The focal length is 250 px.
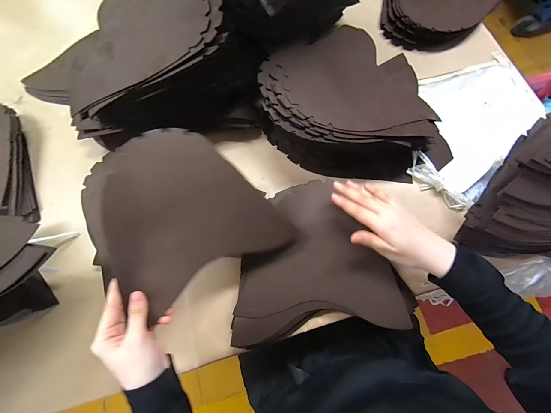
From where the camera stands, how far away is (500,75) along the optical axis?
51.7cm

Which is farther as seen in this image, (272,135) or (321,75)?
(272,135)

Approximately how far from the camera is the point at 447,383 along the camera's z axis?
33.0 cm

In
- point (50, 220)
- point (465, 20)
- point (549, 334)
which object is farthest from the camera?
point (465, 20)

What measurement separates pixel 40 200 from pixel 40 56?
1.285ft

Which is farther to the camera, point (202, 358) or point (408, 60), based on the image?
point (408, 60)

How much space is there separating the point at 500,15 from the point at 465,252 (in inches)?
79.73

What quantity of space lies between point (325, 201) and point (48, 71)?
2.164 feet

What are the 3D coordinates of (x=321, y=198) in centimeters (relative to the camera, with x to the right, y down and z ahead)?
(7.5, -1.3, 40.3)

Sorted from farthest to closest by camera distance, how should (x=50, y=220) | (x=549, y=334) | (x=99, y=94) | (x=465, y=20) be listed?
(x=465, y=20) > (x=50, y=220) > (x=99, y=94) > (x=549, y=334)

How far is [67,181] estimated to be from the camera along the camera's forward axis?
494mm

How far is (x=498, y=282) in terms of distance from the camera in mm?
323

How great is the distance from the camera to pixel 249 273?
0.387 metres

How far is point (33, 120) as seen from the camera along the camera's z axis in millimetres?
512

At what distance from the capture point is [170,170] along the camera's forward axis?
1.088 ft

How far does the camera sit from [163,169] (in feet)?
1.072

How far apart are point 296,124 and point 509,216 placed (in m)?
0.319

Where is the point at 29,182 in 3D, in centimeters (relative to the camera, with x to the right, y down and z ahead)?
(-47.0, -4.6, 47.3)

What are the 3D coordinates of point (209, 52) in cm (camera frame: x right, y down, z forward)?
(-9.7, -22.6, 36.3)

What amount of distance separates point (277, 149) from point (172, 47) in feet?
0.765

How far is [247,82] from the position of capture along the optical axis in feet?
1.397

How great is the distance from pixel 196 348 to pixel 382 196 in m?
0.376

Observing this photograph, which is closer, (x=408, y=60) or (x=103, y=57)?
(x=103, y=57)
